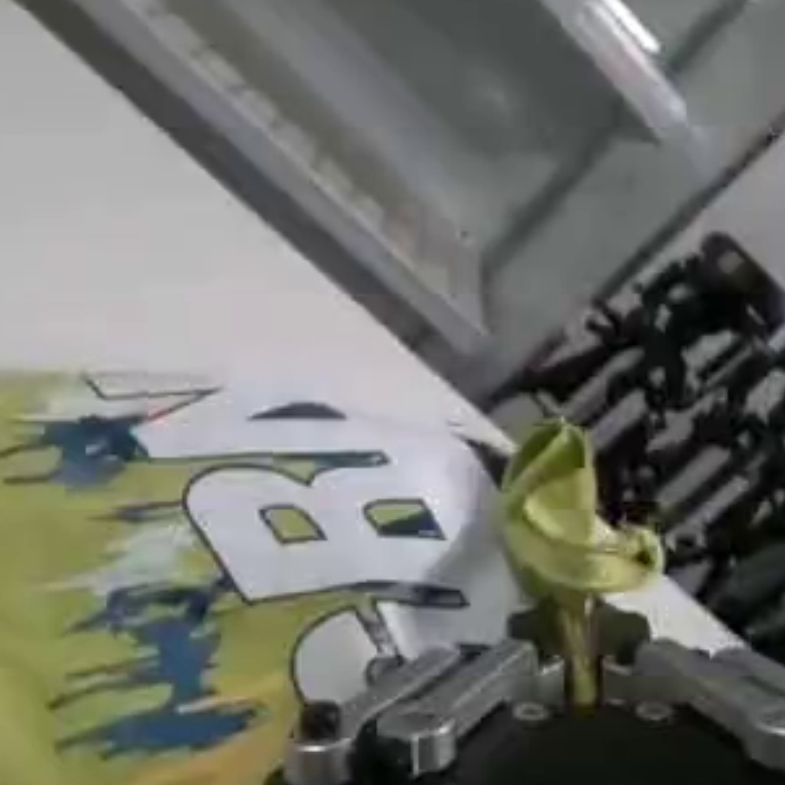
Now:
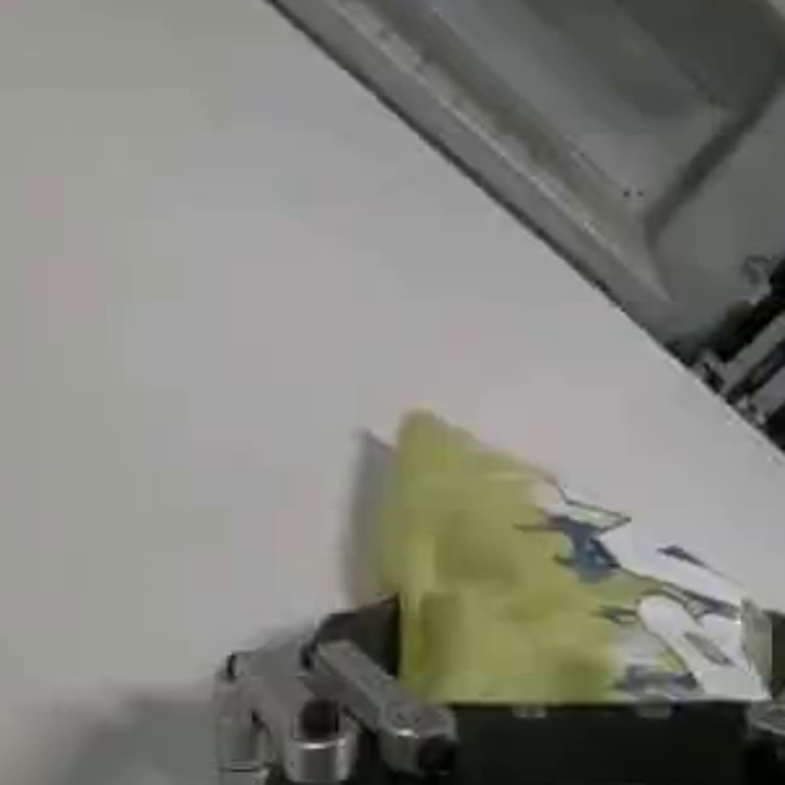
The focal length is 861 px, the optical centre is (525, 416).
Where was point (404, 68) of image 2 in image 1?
[218, 90]
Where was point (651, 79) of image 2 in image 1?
[488, 124]
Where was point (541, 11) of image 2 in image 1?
[380, 51]
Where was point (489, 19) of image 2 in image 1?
[327, 54]
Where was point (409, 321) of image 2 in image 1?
[70, 305]
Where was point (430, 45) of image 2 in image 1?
[259, 73]
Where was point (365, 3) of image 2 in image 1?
[187, 25]
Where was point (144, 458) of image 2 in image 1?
out of view
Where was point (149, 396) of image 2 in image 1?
out of view
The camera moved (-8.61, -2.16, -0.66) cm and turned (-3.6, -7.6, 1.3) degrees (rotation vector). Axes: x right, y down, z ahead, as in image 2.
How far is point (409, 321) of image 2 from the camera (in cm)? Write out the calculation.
Match in image 1: (70, 305)
Lens distortion: small
With the camera's turn undone = (70, 305) rotated by (3.6, 7.6, -1.3) degrees = (201, 266)
Disparity in x = 201 - 409 = -208 px
Pixels from centre = 201 - 525 = -324 px
Depth = (focal length · move right - pixels from centre · move ahead) / disparity = (861 · (-8.61) - (-324) · (-0.66)) / (-208) = (-7413.21 - 213.84) / (-208) = -7627.05 / (-208) = 36.7 cm
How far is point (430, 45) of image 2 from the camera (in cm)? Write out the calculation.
Match in image 1: (259, 73)
Lens distortion: small
With the camera's turn undone = (259, 73) rotated by (3.6, 7.6, -1.3) degrees = (366, 26)
Disparity in x = 366 - 430 = -64 px
Pixels from centre = 366 - 525 = -159 px
Depth = (focal length · move right - pixels from centre · move ahead) / disparity = (861 · (-8.61) - (-159) · (-0.66)) / (-64) = (-7413.21 - 104.94) / (-64) = -7518.15 / (-64) = 117.5 cm
